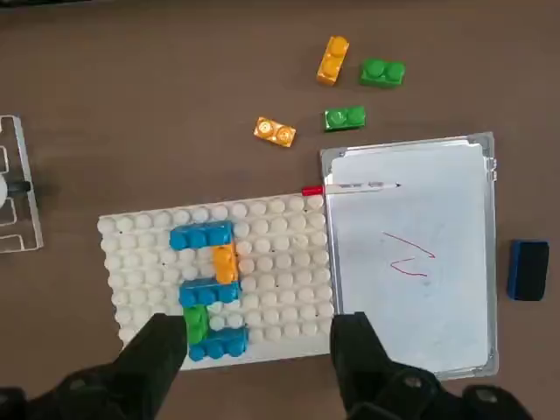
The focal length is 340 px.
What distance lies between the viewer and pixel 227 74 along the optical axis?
563mm

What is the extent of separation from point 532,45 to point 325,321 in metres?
0.58

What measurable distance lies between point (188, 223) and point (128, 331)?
0.719ft

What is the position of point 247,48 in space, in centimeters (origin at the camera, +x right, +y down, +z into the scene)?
(-5.9, -27.4, 55.8)

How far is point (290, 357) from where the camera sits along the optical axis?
0.61 m

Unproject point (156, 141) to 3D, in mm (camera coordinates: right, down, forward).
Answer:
(-215, -123, 575)

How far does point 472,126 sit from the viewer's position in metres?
0.58

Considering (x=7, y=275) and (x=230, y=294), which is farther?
(x=7, y=275)

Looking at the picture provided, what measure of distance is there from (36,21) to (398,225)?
68.5 centimetres

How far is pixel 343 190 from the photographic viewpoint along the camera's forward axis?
56.6cm

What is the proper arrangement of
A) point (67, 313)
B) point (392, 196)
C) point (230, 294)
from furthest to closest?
point (67, 313) → point (392, 196) → point (230, 294)

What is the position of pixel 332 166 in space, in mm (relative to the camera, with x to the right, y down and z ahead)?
(83, -78, 560)

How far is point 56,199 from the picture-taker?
585mm

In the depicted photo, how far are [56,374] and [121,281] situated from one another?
0.794 feet

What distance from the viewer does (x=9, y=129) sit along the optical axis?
56.1cm

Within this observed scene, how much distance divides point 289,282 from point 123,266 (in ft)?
0.92

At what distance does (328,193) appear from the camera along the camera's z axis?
56.4cm

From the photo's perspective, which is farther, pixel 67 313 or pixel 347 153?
pixel 67 313

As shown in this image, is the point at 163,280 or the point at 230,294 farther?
the point at 163,280

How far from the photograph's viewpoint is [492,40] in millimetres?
561

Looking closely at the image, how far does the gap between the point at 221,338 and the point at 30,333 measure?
14.34 inches

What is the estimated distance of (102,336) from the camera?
0.62 metres

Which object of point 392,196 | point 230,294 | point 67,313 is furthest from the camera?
point 67,313
